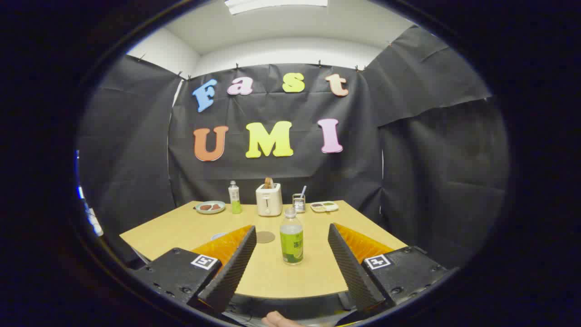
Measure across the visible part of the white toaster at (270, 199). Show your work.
Physical size ~ 13.6 cm
Opposite edges: (256, 201), (282, 198)
Size in the image = sqrt((282 - 256)**2 + (201 - 198)**2) = 26 px
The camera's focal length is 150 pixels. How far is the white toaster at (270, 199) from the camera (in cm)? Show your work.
Depth = focal length * physical size / size in the image = 150 * 13.6 / 26 = 78.5 cm
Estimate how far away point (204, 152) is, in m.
0.990
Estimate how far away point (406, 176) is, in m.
0.780
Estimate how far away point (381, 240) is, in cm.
38.0
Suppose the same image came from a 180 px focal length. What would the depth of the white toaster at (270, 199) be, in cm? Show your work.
Depth = focal length * physical size / size in the image = 180 * 13.6 / 26 = 94.2 cm
